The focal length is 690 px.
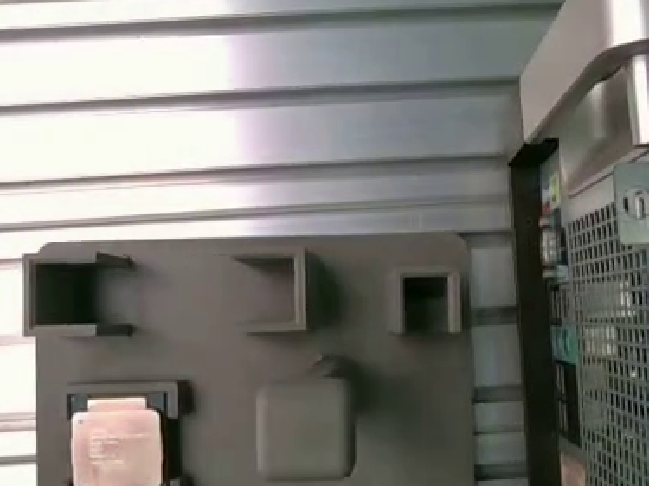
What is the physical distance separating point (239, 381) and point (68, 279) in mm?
97

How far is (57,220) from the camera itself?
14.54 inches

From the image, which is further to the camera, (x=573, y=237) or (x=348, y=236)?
(x=348, y=236)

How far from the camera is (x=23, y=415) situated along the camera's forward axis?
14.16 inches

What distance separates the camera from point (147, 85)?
0.372 m

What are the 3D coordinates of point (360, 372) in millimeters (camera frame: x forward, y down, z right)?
(342, 65, 19)

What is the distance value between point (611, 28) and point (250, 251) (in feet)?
0.601

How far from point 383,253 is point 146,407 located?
0.137 m

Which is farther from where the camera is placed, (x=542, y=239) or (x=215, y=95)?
(x=215, y=95)

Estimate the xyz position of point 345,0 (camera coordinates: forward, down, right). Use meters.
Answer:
(0.367, -0.126, 0.012)

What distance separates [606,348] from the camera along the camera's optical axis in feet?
0.808

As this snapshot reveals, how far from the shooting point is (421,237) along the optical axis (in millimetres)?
347

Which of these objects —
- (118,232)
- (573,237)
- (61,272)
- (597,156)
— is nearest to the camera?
(597,156)

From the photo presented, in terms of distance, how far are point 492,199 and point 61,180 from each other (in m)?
0.222

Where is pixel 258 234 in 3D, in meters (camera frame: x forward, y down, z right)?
(0.359, -0.004, -0.033)

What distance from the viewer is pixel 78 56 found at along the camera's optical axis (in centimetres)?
37.7

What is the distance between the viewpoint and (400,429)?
33.7cm

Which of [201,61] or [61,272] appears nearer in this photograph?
[61,272]

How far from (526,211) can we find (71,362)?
0.238 metres

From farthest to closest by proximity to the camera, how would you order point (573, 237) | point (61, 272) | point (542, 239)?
point (61, 272)
point (542, 239)
point (573, 237)

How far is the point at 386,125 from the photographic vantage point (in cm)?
35.9

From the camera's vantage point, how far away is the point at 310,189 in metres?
0.359

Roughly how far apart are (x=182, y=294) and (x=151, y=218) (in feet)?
0.144
